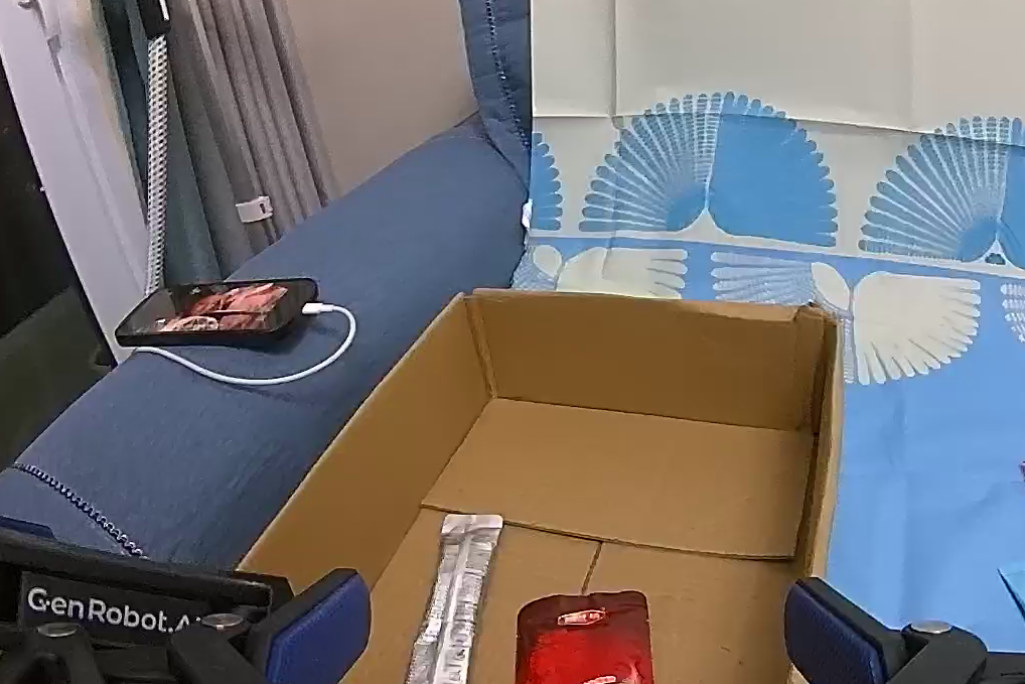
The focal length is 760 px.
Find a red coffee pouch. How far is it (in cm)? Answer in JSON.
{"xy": [587, 669], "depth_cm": 39.0}
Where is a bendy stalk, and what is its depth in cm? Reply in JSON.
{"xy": [157, 151], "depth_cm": 76.6}
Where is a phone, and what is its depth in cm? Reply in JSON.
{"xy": [225, 311], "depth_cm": 50.9}
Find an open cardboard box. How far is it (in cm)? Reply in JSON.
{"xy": [819, 498], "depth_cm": 37.6}
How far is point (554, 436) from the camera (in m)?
0.57
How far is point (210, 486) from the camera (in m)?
0.42
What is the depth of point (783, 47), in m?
0.67
